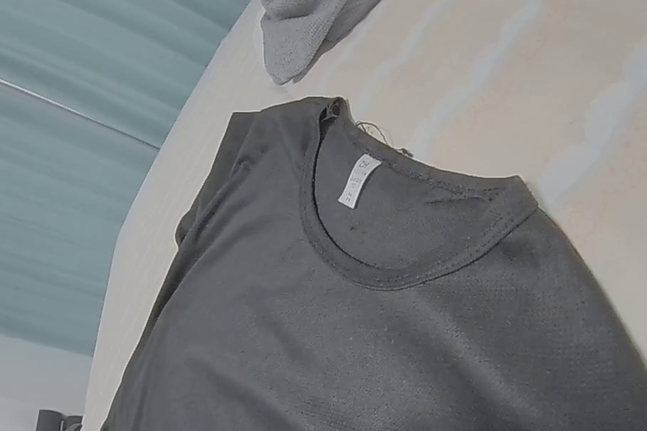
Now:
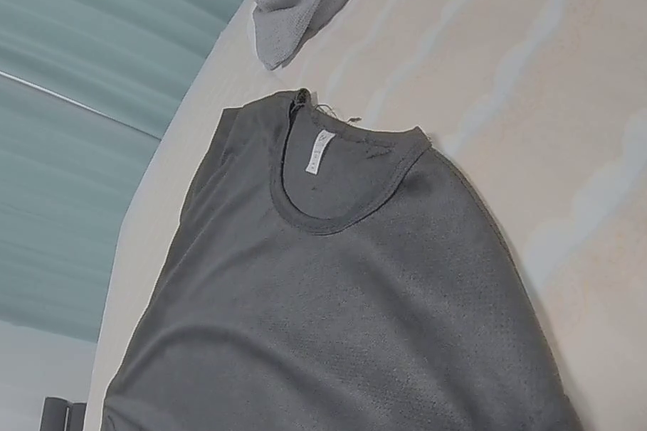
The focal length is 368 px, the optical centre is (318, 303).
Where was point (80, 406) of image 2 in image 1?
[75, 420]
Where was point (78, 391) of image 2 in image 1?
[73, 406]
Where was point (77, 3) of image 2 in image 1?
[74, 8]
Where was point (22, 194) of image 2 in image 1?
[16, 203]
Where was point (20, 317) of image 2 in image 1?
[15, 328]
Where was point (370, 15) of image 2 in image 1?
[402, 28]
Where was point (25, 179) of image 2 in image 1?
[19, 188]
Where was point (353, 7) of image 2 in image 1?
[378, 17]
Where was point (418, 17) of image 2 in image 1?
[469, 34]
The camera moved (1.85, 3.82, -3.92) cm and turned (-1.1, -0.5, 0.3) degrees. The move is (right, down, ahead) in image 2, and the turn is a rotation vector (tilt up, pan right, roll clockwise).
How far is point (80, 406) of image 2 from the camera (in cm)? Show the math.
Match in image 1: (75, 420)
Lens distortion: too large to triangulate
Depth ≈ 210.5 cm
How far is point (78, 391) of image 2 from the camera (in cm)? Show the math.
Match in image 1: (73, 406)
Lens distortion: too large to triangulate
Depth ≈ 219.9 cm
